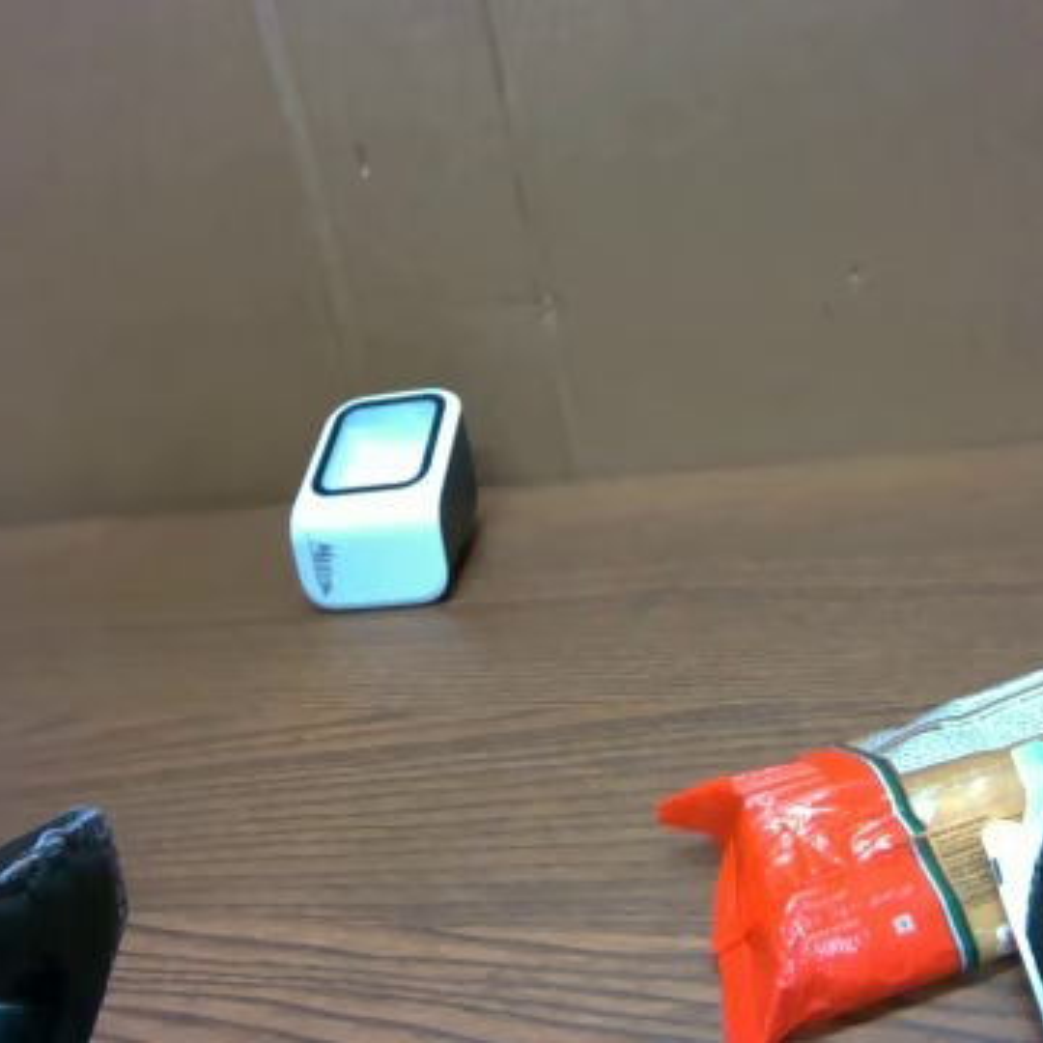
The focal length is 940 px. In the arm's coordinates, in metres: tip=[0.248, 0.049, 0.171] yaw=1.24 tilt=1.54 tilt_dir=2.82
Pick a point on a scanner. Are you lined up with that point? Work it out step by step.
Scanner: at (386, 499)
Spot straight below the gripper: below the picture
Error right in the picture ≈ -0.129 m
Error up in the picture ≈ 0.394 m
Picture right, in the arm's axes = (cos(yaw), sin(yaw)) = (cos(1.24), sin(1.24)) = (0.325, 0.946)
Picture up, in the arm's axes = (-sin(yaw), cos(yaw)) = (-0.946, 0.325)
Move = error right × picture right + error up × picture up = -0.129 × (0.325, 0.946) + 0.394 × (-0.946, 0.325) = (-0.415, 0.006) m
Target = tip + move = (0.248, 0.049) + (-0.415, 0.006) = (-0.167, 0.055) m
Length of the move = √((-0.415)² + 0.006²) = 0.415 m
Lined up (within 0.02 m)? 0.415 ≥ 0.02, so no
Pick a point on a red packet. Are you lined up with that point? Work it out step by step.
Red packet: at (925, 853)
Spot straight below the gripper: below the picture
Error right in the picture ≈ 0.077 m
Error up in the picture ≈ 0.133 m
Picture right, in the arm's axes = (cos(yaw), sin(yaw)) = (cos(1.24), sin(1.24)) = (0.325, 0.946)
Picture up, in the arm's axes = (-sin(yaw), cos(yaw)) = (-0.946, 0.325)
Move = error right × picture right + error up × picture up = 0.077 × (0.325, 0.946) + 0.133 × (-0.946, 0.325) = (-0.101, 0.116) m
Target = tip + move = (0.248, 0.049) + (-0.101, 0.116) = (0.147, 0.165) m
Length of the move = √((-0.101)² + 0.116²) = 0.154 m
Lined up (within 0.02 m)? 0.154 ≥ 0.02, so no
